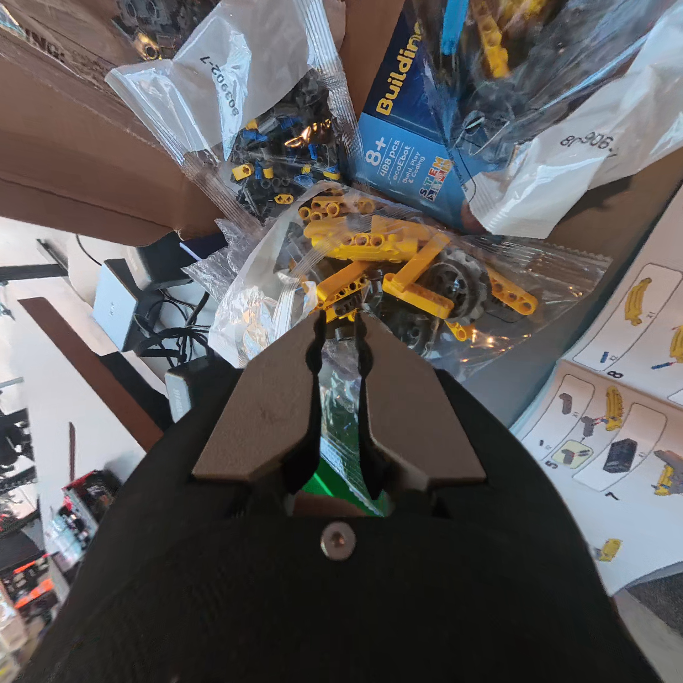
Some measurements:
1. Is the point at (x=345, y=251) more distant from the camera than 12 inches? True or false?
False.
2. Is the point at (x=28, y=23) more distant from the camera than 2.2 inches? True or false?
True.
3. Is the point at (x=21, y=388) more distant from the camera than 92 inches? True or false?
True.
